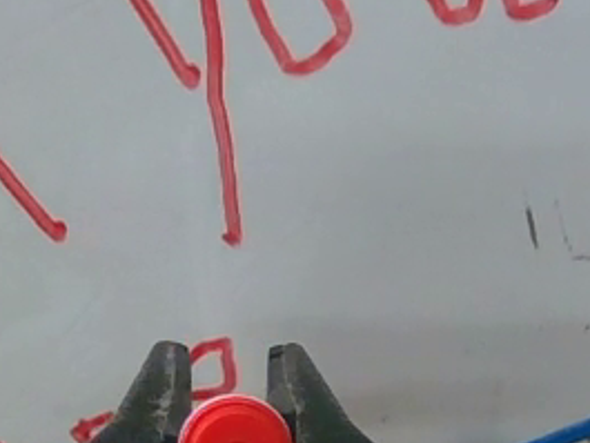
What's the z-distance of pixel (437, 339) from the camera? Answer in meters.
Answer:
approximately 0.224 meters
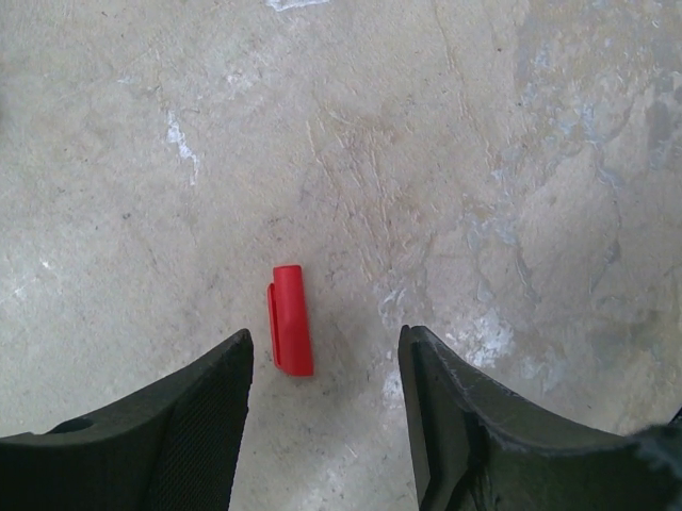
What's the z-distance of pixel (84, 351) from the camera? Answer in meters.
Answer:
approximately 0.172 meters
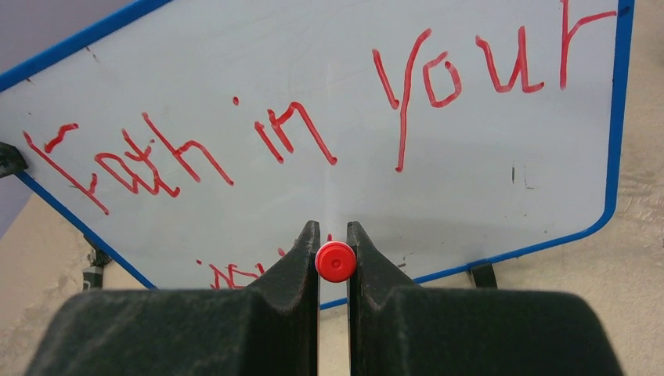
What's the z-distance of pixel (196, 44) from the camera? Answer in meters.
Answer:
approximately 0.143 meters
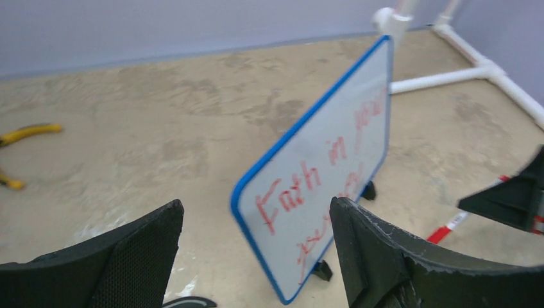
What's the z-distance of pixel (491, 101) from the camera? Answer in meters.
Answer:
approximately 0.621 meters
